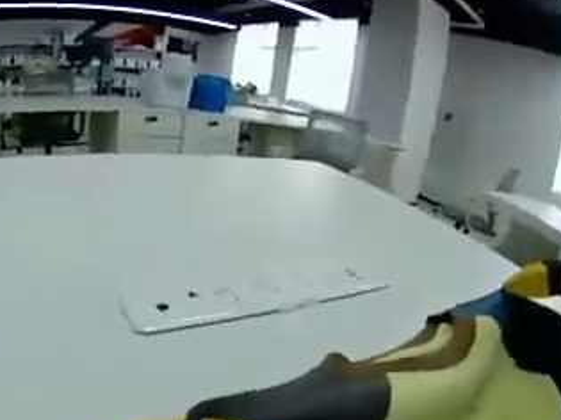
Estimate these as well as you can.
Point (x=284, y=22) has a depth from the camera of 6.406 meters.
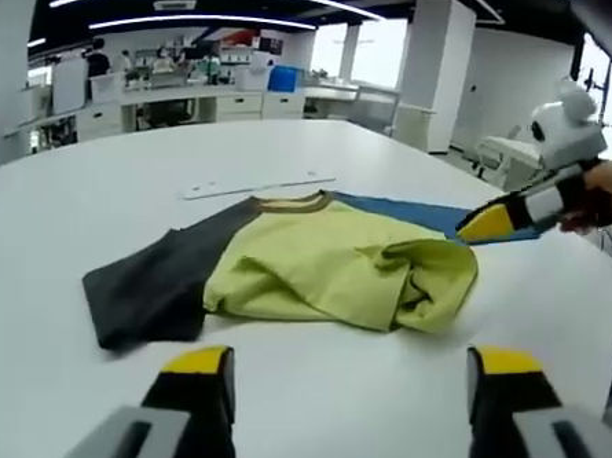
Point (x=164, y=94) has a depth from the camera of 2.115 meters.
